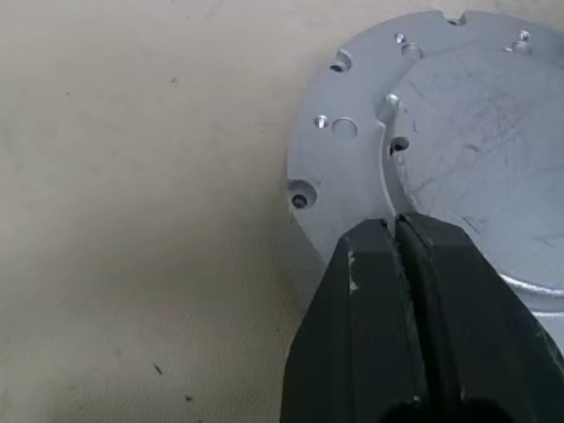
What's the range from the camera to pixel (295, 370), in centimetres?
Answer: Roughly 7.0 centimetres
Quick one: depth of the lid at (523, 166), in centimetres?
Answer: Roughly 11.6 centimetres
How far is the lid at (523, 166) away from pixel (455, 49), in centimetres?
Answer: Roughly 3.0 centimetres
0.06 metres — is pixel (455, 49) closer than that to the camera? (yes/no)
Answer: No
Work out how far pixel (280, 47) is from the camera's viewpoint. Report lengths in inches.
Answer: Roughly 6.1 inches
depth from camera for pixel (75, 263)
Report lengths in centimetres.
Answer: Roughly 12.3 centimetres
